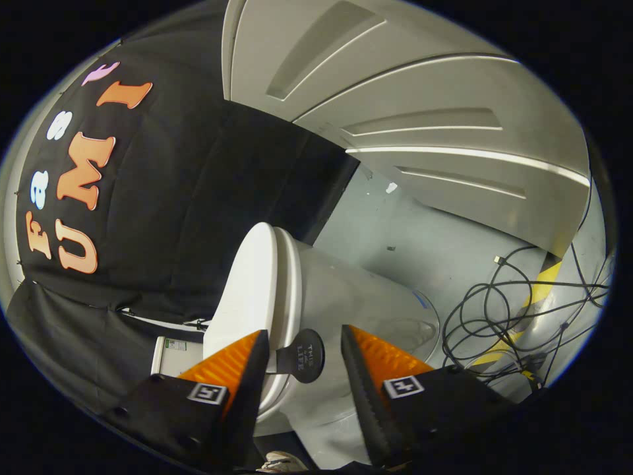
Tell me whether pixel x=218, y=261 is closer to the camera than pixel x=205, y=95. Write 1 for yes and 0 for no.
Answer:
0
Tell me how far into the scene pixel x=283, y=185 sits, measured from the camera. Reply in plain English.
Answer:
I'd estimate 1073 mm.
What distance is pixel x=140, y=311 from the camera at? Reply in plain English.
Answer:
Close to 999 mm.
